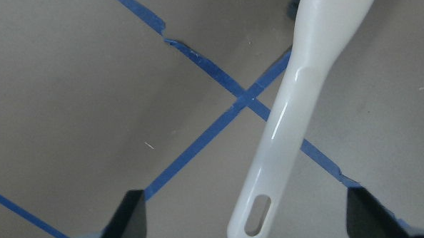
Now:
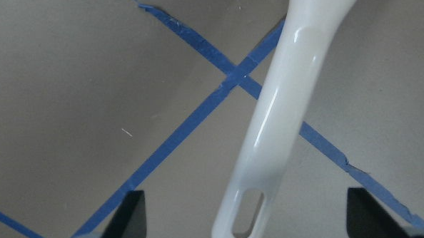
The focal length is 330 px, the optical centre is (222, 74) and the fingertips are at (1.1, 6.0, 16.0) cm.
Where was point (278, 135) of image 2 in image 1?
[282, 152]
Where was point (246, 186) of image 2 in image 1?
[256, 192]
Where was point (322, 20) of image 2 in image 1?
[319, 61]
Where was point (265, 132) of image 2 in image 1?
[272, 148]
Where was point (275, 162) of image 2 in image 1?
[280, 173]
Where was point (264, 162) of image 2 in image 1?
[271, 174]
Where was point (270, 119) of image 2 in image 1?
[276, 138]
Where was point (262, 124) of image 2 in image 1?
[270, 142]
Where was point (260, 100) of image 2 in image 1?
[268, 124]
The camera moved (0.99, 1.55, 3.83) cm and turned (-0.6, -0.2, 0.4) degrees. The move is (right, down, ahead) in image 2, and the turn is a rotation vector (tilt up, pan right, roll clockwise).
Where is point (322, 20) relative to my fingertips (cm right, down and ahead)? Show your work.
In image 1: (319, 61)
Lens distortion: small
With the camera's turn undone = (319, 61) rotated by (0.6, 0.2, -0.4) degrees = (320, 57)
Disparity in y = 57 - 20 = 37 px
Pixels from centre = 57 - 74 = -17 px
Depth = (focal length * move down - pixels from centre * move ahead) / disparity = (330 * 1.55 - (-17) * 3.83) / 37 = (511.5 - (-65.11)) / 37 = 576.61 / 37 = 15.6 cm
Right of the camera = (x - centre x) * depth / focal length = (322 - 222) * 15.6 / 330 = 4.7 cm
Down from the camera = (y - centre y) * depth / focal length = (20 - 74) * 15.6 / 330 = -2.6 cm
From the fingertips = (right, down, depth) - fingertips = (4.7, -2.6, 15.6) - (1.1, 6.0, 16.0) = (3.6, -8.6, -0.4) cm
Between the fingers? no
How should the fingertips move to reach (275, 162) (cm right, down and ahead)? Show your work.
In image 1: (280, 173)
Lens distortion: small
With the camera's turn undone = (280, 173) rotated by (0.6, 0.2, -0.4) degrees = (282, 169)
Disparity in x = 282 - 275 = 7 px, too small to triangulate
Depth by eye ≈ 16.8 cm
Right of the camera = (x - centre x) * depth / focal length = (275 - 222) * 16.8 / 330 = 2.7 cm
Down from the camera = (y - centre y) * depth / focal length = (162 - 74) * 16.8 / 330 = 4.5 cm
From the fingertips = (right, down, depth) - fingertips = (2.7, 4.5, 16.8) - (1.1, 6.0, 16.0) = (1.6, -1.5, 0.8) cm
Between the fingers? maybe
